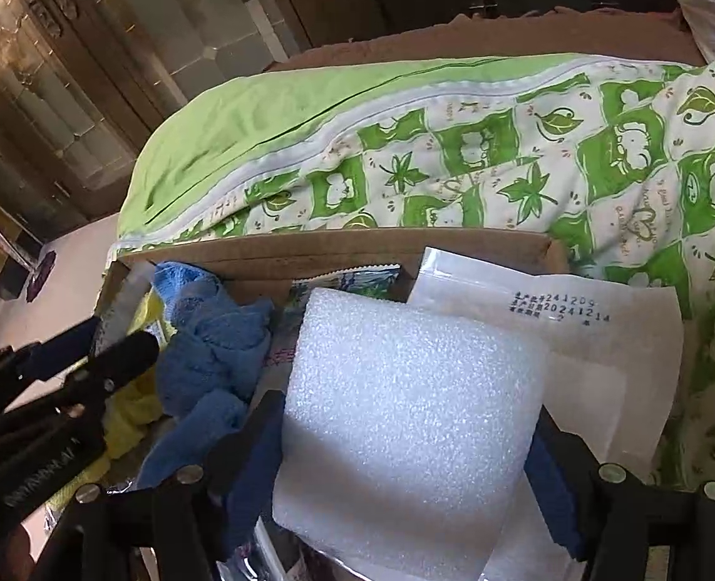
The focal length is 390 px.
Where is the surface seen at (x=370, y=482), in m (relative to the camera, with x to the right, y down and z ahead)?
(0.003, 0.051, 0.094)

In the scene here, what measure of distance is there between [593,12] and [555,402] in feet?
1.446

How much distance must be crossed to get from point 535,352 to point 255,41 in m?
1.016

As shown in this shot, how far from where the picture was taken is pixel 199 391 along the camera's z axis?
16.2 cm

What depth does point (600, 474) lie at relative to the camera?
0.065 metres

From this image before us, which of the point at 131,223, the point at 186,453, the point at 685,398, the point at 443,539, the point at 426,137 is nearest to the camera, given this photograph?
the point at 443,539

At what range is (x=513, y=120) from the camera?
0.180 metres

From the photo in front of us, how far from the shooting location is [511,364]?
0.087 m

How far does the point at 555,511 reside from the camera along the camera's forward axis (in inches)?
2.64

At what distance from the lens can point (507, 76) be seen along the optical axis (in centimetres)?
18.4

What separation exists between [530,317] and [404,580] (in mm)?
108

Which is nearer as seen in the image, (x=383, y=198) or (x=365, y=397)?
(x=365, y=397)

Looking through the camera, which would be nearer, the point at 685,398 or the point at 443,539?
the point at 443,539

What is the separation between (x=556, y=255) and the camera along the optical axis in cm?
14.6

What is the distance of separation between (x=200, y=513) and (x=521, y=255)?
0.496 ft

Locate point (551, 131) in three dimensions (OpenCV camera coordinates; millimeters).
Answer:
(100, -85, 173)

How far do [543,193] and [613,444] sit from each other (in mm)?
107

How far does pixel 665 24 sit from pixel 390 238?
0.424 meters

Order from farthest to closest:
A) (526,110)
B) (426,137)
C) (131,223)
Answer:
(131,223) → (426,137) → (526,110)

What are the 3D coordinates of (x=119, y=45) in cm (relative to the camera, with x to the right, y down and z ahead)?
(-71.5, -70.1, 79.7)

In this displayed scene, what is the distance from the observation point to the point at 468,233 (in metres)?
0.163

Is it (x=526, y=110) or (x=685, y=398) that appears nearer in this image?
(x=685, y=398)

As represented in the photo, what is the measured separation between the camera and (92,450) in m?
0.105
